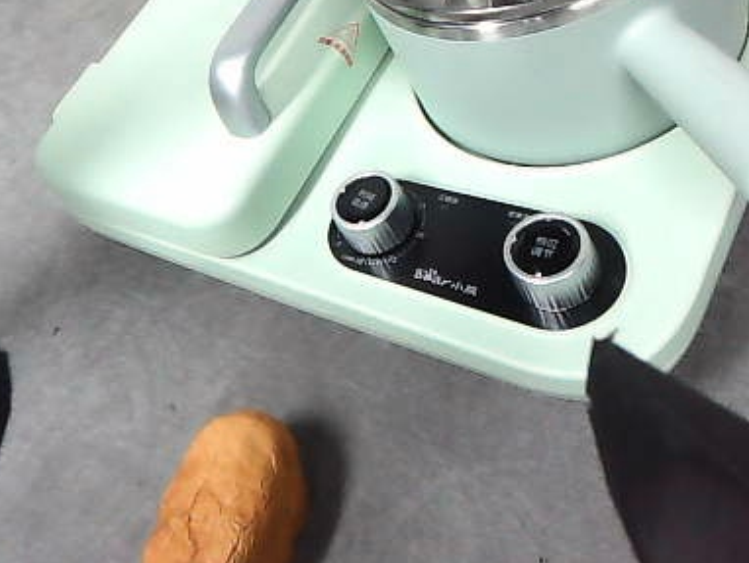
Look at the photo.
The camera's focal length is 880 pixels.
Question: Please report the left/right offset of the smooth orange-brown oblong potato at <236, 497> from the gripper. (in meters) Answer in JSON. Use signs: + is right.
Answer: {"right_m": -0.026}

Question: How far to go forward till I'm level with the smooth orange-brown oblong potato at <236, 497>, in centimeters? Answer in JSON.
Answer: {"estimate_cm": 18.2}

